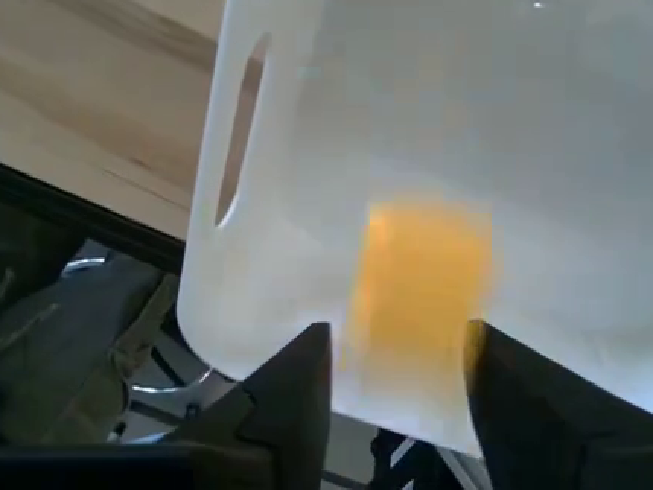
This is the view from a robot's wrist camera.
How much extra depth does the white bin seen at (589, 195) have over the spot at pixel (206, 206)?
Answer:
2.2 inches
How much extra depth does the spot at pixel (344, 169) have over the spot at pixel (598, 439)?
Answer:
5.6 inches
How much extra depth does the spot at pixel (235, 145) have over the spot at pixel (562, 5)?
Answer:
1.9 inches
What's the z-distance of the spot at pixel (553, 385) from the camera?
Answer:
2.8 inches
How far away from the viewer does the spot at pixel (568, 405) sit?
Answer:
2.6 inches
